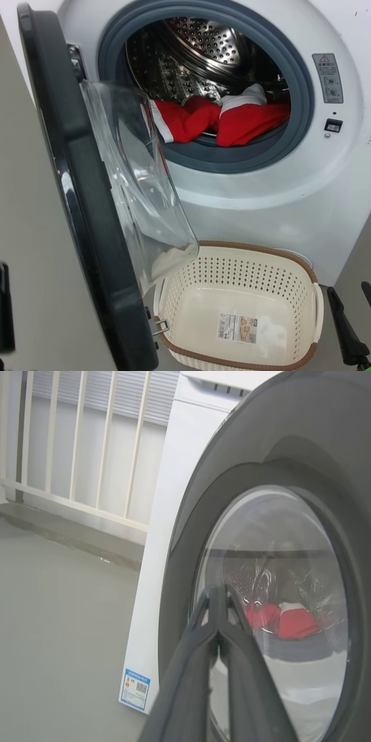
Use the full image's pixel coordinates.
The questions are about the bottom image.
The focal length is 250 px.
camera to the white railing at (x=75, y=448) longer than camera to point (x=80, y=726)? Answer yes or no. yes
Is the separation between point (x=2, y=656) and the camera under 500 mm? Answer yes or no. no
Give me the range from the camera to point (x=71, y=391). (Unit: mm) 1098 mm
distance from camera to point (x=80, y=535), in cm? 128.0 cm
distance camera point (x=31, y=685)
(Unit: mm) 689 mm
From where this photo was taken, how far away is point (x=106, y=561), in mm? 1310 mm
